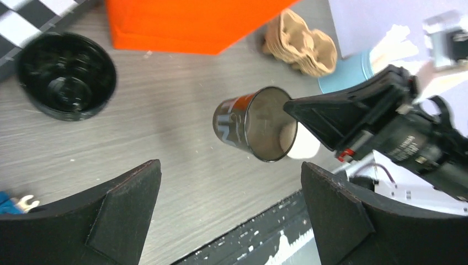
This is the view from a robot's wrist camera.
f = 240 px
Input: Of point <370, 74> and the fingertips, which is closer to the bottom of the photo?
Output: The fingertips.
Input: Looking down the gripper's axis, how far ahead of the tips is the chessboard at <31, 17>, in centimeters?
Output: Around 25.0 cm.
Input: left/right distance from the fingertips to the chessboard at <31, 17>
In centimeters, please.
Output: 27.7 cm left.
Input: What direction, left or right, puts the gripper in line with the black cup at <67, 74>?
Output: Left.
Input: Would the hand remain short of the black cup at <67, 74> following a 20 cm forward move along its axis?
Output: No.
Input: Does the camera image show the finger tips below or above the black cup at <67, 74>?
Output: Below.
